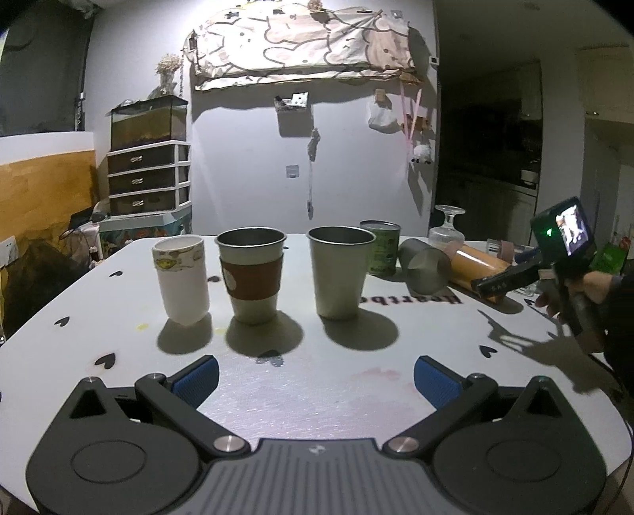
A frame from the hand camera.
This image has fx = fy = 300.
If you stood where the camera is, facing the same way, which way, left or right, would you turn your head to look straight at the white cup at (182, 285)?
left
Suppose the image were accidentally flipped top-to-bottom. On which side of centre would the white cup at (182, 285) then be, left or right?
left
